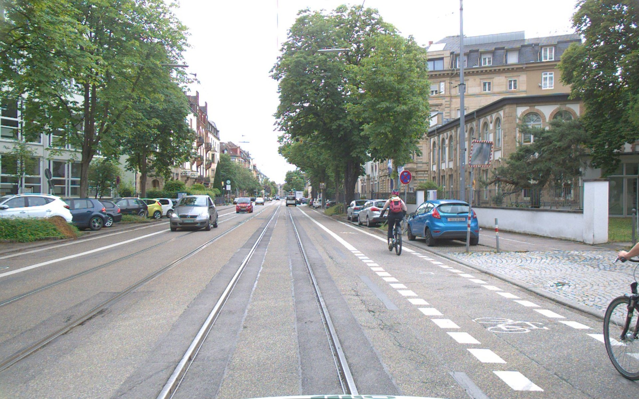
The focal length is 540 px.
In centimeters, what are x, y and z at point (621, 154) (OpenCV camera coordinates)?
(1808, -245, 3270)

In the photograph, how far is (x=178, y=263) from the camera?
484 inches

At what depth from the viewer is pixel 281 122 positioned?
49862mm

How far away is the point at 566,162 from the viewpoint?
2920cm

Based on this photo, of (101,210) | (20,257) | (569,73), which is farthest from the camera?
(569,73)

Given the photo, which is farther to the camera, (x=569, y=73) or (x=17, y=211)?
(x=569, y=73)

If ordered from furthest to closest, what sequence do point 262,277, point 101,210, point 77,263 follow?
point 101,210, point 77,263, point 262,277

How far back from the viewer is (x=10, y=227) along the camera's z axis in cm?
1834

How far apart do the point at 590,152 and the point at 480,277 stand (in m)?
21.1

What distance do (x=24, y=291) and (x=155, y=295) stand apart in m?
2.23

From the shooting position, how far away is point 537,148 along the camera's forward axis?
3083 centimetres

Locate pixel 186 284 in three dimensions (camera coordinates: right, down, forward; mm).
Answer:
(-2393, 1452, 9316)

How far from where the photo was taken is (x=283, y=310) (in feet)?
23.7

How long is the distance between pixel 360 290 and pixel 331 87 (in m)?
32.7

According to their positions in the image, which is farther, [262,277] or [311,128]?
[311,128]

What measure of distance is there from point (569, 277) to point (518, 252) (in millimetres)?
3827

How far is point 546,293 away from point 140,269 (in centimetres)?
793

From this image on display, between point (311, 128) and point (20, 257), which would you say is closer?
point (20, 257)

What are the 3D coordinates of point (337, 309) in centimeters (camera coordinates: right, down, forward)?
(18, 150, 749)

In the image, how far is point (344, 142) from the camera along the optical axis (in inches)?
1667

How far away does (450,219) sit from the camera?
55.8 ft

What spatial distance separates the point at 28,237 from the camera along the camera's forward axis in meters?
18.3

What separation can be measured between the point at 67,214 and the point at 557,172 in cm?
2439
